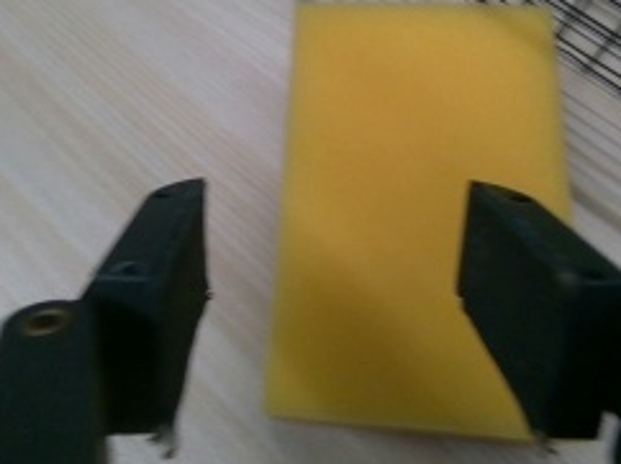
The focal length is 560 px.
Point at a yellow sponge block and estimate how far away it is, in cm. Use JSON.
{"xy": [424, 88], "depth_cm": 15.0}
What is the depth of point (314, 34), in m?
0.158
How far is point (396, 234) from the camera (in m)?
0.137
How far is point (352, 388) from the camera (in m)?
0.128
